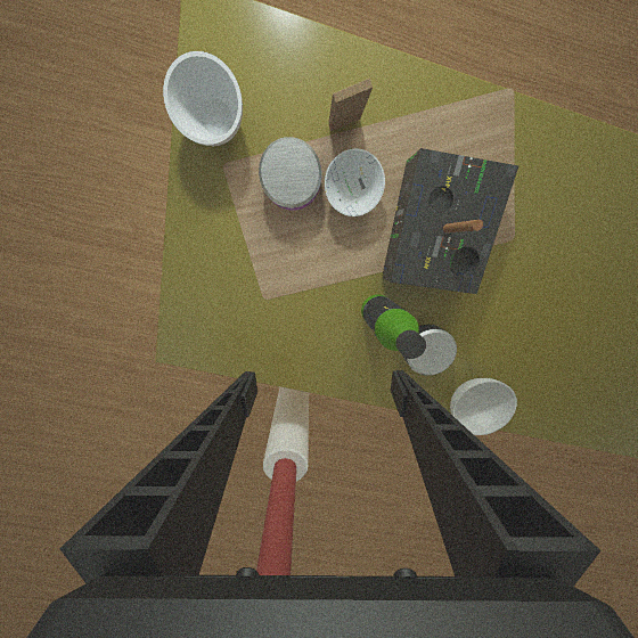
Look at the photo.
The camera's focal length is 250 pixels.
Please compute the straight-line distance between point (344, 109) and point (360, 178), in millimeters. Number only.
84
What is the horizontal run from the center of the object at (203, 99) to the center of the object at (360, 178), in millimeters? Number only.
206
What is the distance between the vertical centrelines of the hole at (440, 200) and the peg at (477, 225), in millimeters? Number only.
38
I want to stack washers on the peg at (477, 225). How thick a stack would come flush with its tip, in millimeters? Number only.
66
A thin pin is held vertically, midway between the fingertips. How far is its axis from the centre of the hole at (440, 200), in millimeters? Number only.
214
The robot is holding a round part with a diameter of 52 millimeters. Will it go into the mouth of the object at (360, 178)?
yes
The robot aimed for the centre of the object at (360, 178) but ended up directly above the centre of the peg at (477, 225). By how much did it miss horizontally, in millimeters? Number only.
140
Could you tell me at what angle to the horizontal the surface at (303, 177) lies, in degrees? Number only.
0
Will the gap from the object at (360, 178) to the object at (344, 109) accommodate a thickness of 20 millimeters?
yes
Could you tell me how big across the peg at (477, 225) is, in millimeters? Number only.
12
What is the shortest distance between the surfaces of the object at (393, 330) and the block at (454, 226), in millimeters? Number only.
28
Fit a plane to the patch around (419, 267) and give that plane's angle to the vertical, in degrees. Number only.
90
